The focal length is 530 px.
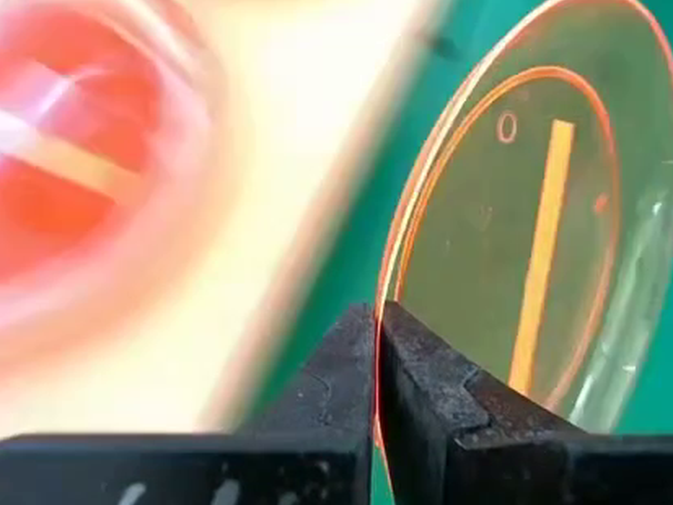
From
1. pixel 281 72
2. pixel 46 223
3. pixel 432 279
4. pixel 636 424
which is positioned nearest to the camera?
pixel 432 279

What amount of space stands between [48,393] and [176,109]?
95 mm

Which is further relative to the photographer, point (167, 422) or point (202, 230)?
point (202, 230)

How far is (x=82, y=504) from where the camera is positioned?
0.035m

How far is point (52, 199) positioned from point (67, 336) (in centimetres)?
4.4

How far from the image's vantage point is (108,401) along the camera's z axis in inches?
5.31

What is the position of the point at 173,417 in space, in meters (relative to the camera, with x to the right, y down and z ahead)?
(-0.042, 0.042, 0.135)

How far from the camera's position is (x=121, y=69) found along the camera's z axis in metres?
0.179

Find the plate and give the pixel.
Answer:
(546, 214)

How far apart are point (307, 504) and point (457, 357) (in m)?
0.049

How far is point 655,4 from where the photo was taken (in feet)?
1.410

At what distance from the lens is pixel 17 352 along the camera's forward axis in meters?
0.139

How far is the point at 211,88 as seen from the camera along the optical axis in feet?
0.588

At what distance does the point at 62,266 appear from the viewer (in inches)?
5.89

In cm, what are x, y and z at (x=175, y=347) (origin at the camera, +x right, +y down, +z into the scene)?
(-4.4, 2.6, 14.2)

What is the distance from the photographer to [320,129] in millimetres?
175

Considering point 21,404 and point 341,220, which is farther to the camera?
point 341,220

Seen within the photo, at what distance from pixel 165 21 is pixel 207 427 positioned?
144mm
